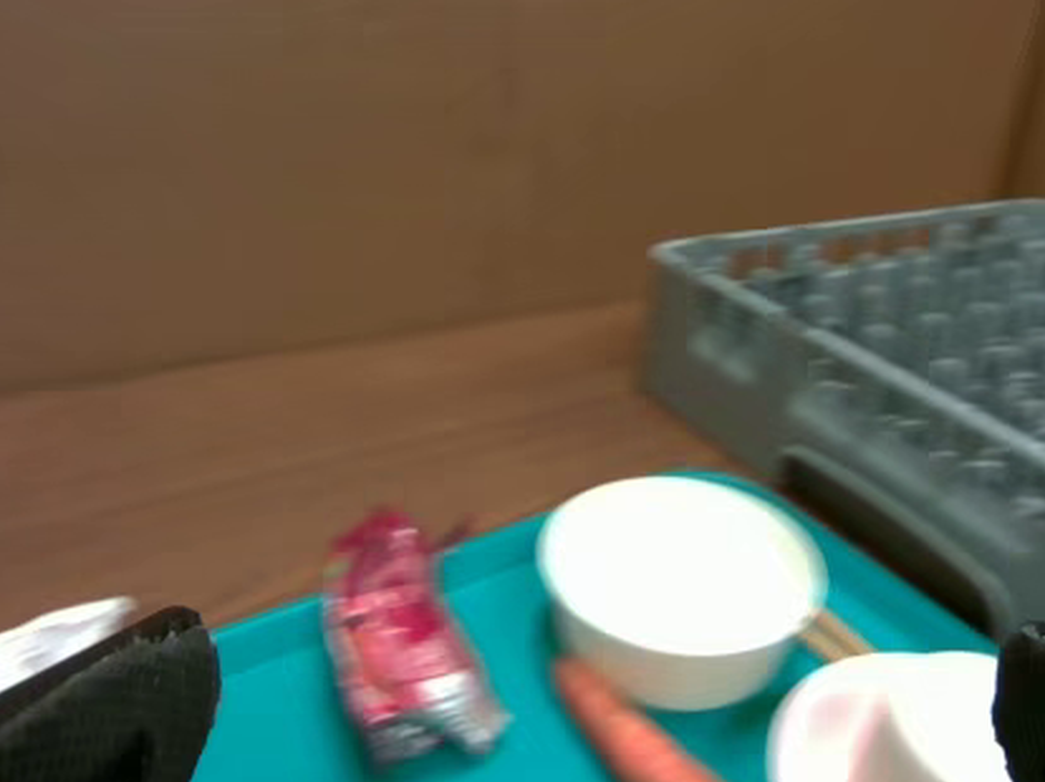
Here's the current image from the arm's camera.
the bowl at (682, 571)_width: 11.9 centimeters
less depth (the bowl at (682, 571) vs the tray at (283, 760)): The tray
the red crinkled snack wrapper distance from lens: 32.7 centimeters
